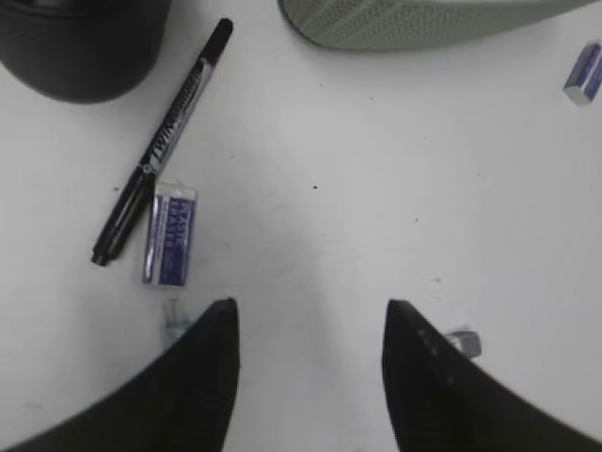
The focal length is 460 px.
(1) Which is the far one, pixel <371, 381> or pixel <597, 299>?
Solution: Pixel <597, 299> is farther.
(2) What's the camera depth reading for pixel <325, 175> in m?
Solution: 0.268 meters, roughly.
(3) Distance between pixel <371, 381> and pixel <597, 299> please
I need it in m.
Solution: About 0.190 meters apart.
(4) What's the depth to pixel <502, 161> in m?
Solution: It's 0.314 meters away.
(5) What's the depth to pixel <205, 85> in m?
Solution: About 0.245 meters from the camera.
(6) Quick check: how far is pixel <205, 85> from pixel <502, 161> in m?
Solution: Somewhere around 0.202 meters.
